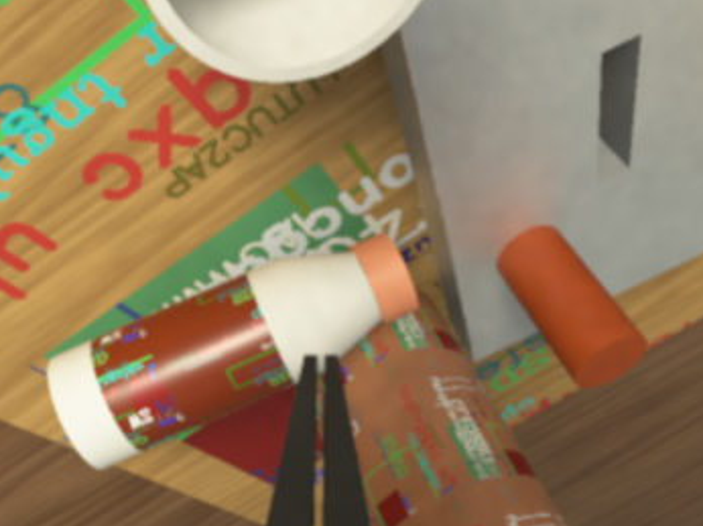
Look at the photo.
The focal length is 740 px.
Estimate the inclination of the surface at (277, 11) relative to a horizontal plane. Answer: 89°
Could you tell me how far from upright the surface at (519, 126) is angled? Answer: 90°
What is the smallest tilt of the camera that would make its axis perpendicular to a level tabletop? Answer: 50°
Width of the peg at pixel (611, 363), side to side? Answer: 3 centimeters
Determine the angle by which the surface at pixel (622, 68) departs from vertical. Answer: 0°
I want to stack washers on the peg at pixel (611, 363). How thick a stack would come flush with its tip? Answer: 5 centimeters
